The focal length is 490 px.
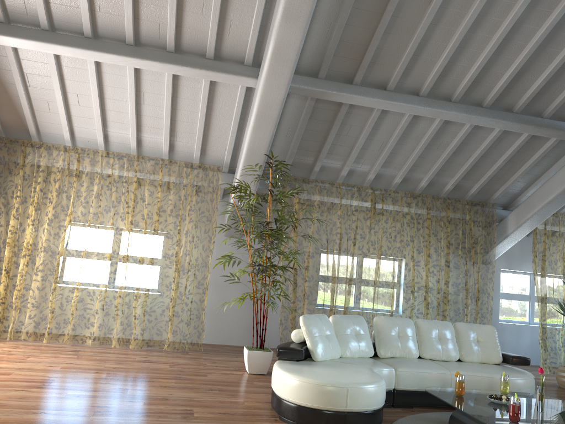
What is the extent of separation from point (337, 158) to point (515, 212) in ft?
9.77

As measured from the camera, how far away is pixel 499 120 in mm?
5996

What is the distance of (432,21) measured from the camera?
5.11 meters

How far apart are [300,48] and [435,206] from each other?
885 cm

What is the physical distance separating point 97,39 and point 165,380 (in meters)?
3.65

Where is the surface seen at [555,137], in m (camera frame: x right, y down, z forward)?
(3.48, -0.95, 6.24)

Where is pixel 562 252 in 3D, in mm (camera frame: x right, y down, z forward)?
(7707, 1101, 13467)

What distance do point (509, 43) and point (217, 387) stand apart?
4.75m

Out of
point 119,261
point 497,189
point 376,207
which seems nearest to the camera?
point 497,189

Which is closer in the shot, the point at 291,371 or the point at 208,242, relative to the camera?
the point at 291,371

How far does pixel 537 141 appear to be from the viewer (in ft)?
22.0

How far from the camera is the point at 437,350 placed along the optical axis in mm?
5175

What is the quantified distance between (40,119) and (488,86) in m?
5.61

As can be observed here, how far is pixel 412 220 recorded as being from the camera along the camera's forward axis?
1277 cm

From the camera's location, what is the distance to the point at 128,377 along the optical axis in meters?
4.80

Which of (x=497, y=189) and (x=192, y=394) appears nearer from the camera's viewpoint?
(x=192, y=394)

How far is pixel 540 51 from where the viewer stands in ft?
17.9

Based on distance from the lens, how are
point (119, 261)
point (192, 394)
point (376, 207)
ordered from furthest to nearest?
point (119, 261)
point (376, 207)
point (192, 394)

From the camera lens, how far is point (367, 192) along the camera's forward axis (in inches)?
500

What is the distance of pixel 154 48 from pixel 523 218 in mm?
5741

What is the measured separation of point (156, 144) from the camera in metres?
6.72

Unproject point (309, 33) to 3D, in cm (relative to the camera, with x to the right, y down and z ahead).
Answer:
(29, -190, 524)

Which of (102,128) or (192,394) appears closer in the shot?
(192,394)
